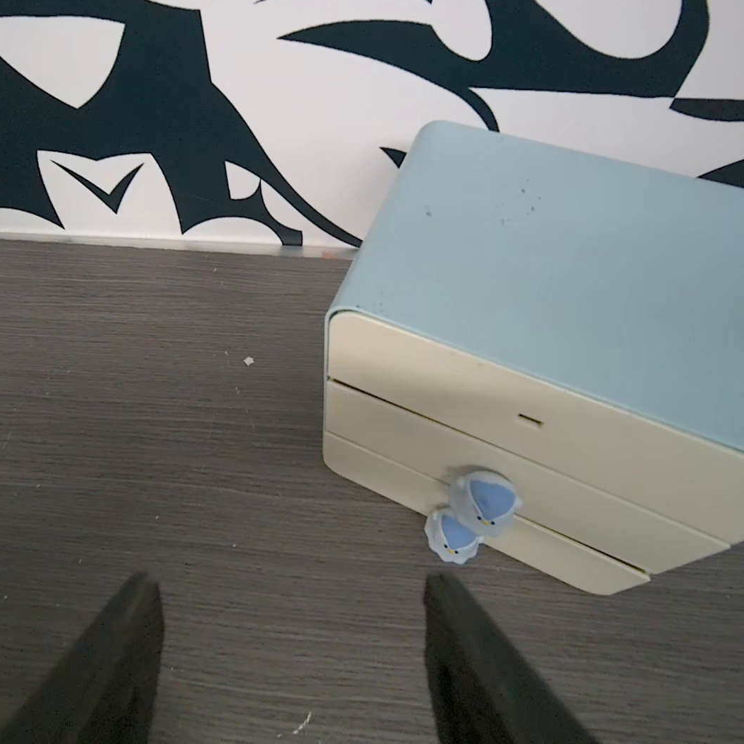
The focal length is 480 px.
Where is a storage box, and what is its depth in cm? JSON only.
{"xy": [569, 320], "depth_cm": 18.1}
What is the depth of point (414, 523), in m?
0.297
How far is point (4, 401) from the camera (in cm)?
35.0
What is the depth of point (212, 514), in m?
0.302
